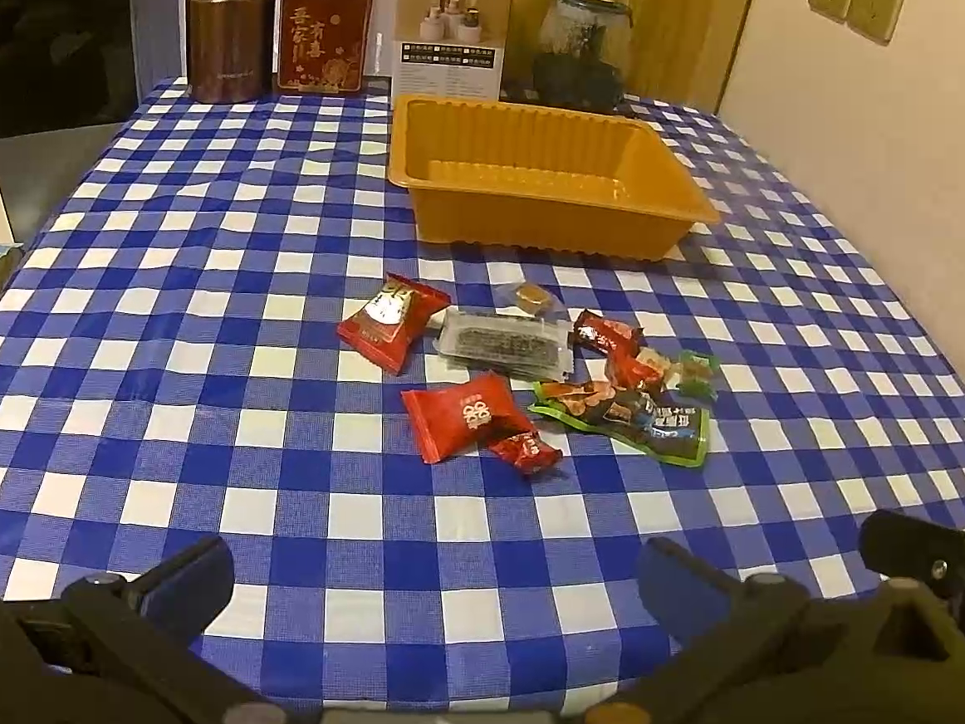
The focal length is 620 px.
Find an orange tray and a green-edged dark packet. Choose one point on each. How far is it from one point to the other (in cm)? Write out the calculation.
Orange tray: at (561, 208), depth ~ 47.3 cm
Green-edged dark packet: at (672, 432), depth ~ 35.6 cm
Offset across the image ~ 17.6 cm
Depth offset = 47.3 - 35.6 = 11.7 cm
Distance = sqrt(offset across the image**2 + depth offset**2) = sqrt(17.6**2 + 11.7**2) = 21.1 cm
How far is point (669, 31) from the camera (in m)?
0.787
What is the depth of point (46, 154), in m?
0.866
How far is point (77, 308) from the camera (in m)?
0.400
